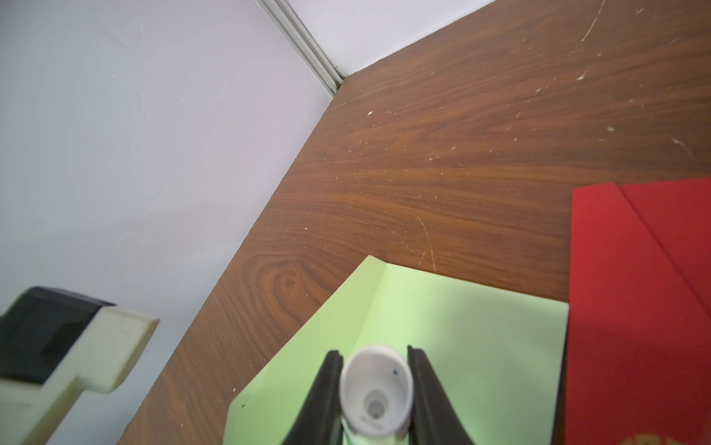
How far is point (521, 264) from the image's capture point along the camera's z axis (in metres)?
0.148

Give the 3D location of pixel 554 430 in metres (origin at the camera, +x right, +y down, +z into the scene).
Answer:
(0.085, 0.086, 0.110)

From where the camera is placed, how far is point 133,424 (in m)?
0.324

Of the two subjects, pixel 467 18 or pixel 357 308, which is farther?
pixel 467 18

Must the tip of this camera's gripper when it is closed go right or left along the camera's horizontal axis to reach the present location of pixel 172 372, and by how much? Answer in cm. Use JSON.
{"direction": "left", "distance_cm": 26.8}

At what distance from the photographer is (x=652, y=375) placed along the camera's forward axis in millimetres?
99

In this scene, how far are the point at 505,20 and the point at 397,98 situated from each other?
6.26 inches

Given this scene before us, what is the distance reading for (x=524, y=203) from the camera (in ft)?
0.551

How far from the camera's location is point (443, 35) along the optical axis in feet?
1.313

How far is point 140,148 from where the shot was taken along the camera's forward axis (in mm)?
372

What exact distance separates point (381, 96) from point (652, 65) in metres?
0.339

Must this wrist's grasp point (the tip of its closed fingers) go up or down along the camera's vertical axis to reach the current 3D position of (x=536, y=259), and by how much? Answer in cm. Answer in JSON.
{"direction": "up", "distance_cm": 3.1}

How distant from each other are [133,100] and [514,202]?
0.512 meters

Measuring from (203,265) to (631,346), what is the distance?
526 mm

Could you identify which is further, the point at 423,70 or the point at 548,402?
the point at 423,70

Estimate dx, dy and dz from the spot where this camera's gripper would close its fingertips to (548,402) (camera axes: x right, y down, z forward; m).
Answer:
(0.085, 0.028, 0.020)

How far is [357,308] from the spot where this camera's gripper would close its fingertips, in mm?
105

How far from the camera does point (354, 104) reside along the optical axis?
504 millimetres

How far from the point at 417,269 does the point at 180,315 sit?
444 millimetres

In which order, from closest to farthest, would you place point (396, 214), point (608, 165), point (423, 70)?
point (608, 165) → point (396, 214) → point (423, 70)

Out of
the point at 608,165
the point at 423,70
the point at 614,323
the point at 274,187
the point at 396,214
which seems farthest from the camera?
the point at 274,187

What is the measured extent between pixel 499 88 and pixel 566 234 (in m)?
0.166

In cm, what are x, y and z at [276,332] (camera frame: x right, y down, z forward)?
(-9.3, 10.4, 25.4)

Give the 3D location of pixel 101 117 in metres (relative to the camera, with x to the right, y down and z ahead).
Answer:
(-0.371, -0.139, 0.341)

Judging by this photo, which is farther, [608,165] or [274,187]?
[274,187]

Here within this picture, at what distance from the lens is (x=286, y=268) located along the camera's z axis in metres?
0.311

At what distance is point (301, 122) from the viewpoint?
0.544 meters
